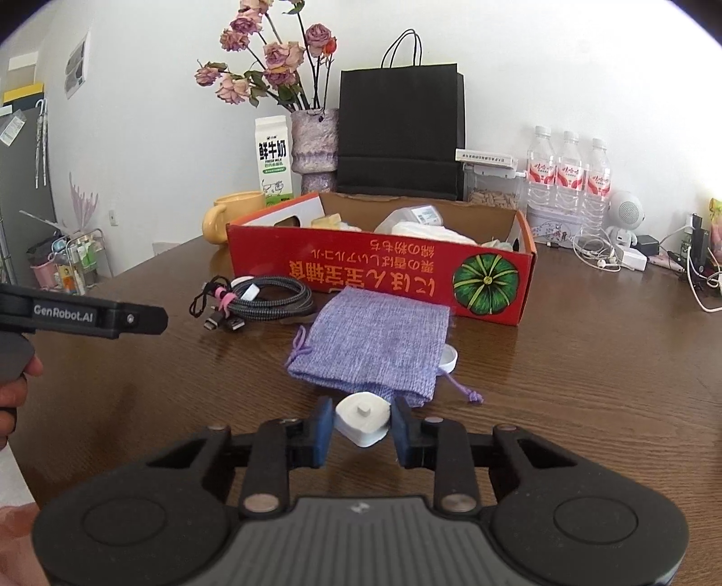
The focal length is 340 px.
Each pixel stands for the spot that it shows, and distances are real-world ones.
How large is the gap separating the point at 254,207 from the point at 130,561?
0.564 metres

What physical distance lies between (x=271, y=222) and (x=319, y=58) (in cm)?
40.1

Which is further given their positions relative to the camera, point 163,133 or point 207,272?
point 163,133

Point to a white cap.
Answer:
(449,359)

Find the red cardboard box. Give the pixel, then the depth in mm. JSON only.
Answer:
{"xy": [384, 275], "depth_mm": 311}

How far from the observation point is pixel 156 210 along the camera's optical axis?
1.118 m

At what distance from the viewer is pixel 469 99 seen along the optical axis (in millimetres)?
567

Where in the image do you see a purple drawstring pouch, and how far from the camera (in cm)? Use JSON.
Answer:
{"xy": [375, 347], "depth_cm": 22.1}

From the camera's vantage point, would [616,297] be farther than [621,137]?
No

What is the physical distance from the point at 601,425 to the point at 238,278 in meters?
0.379

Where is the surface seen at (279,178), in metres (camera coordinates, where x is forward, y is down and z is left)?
(0.669, -0.321, 0.180)

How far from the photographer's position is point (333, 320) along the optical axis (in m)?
0.248

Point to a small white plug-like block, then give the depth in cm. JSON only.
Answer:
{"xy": [362, 417], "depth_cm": 12.0}

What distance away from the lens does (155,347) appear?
0.268 m

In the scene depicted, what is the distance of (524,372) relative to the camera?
232 mm

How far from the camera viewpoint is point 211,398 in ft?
0.702

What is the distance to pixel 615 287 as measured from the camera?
376mm

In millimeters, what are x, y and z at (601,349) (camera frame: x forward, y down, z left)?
(253, 22, -222)

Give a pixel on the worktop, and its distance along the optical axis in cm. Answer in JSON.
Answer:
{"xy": [587, 383], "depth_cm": 21.4}

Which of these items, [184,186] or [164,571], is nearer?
[164,571]

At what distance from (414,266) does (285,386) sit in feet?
0.503

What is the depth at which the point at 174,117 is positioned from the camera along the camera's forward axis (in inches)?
34.55
